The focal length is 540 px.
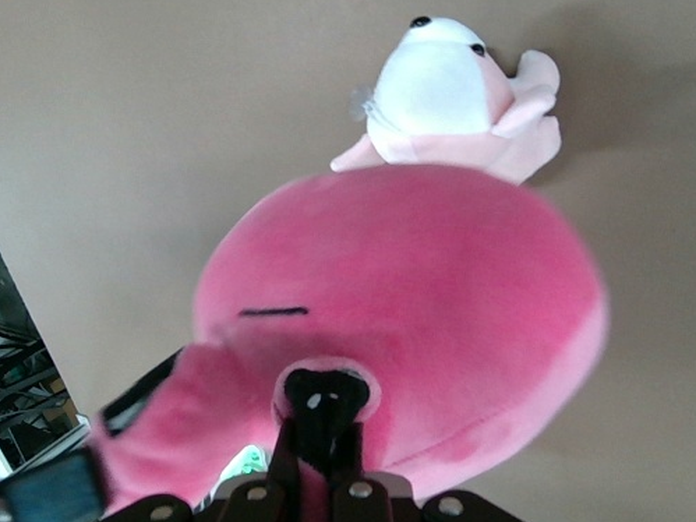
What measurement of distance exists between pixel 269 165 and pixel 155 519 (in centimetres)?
59.6

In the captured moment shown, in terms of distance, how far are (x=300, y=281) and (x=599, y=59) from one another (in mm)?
357

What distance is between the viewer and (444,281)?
19.1cm

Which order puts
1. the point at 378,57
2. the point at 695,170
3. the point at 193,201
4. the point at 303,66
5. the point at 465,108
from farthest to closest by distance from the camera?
1. the point at 193,201
2. the point at 303,66
3. the point at 378,57
4. the point at 695,170
5. the point at 465,108

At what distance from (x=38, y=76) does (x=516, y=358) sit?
37.53 inches

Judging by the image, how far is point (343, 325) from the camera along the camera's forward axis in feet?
0.606

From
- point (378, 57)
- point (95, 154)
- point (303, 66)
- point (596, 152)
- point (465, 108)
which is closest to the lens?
point (465, 108)

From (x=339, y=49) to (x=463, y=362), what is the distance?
452 mm

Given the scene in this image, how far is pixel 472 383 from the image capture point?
0.178 meters

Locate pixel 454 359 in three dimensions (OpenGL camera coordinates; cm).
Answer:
(3.5, -3.2, -17.8)

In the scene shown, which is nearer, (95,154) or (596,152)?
(596,152)

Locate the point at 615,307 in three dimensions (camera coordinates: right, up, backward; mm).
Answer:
(254, -44, -506)

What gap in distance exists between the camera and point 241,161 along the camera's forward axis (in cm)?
69.9

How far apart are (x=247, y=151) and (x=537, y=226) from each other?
0.533 metres

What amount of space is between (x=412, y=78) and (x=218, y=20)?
0.373 meters

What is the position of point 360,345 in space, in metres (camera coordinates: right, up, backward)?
(0.004, -0.028, -0.180)

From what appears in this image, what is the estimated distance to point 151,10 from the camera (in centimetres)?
67.5

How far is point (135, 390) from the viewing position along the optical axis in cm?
18.6

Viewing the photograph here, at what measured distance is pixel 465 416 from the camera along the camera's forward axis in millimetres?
177

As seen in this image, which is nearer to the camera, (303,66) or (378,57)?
(378,57)

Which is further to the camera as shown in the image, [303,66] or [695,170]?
[303,66]

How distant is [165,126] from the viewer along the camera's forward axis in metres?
0.756

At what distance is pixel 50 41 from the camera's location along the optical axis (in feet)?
2.688
